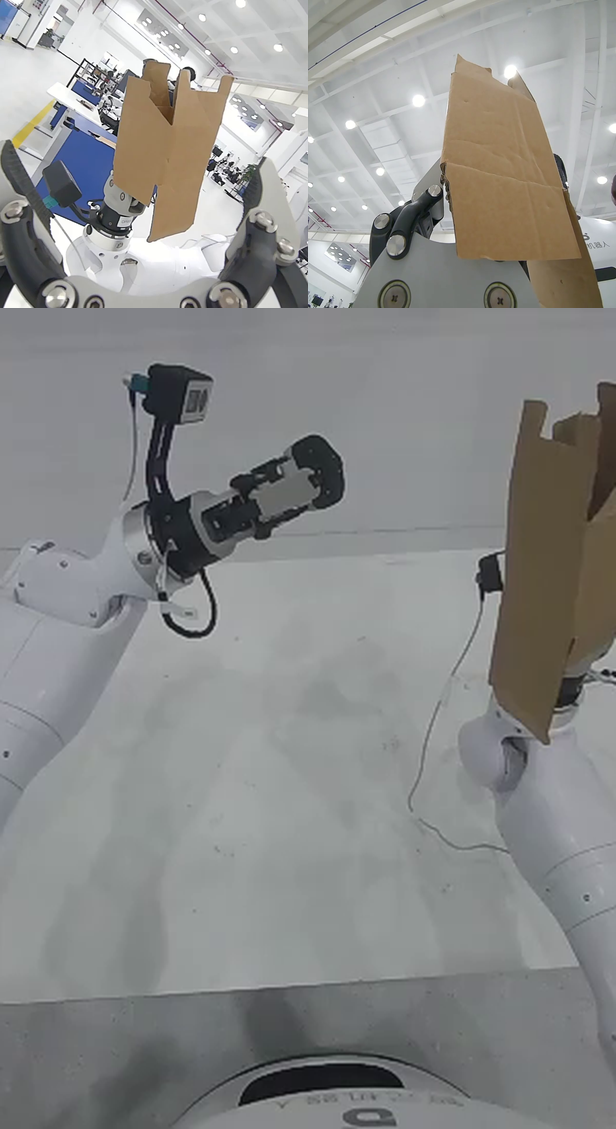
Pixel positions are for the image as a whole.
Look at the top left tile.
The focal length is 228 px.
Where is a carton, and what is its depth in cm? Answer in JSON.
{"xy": [173, 140], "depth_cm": 24.8}
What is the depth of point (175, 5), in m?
6.251
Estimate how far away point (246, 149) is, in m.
6.542
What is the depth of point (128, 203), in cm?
32.0
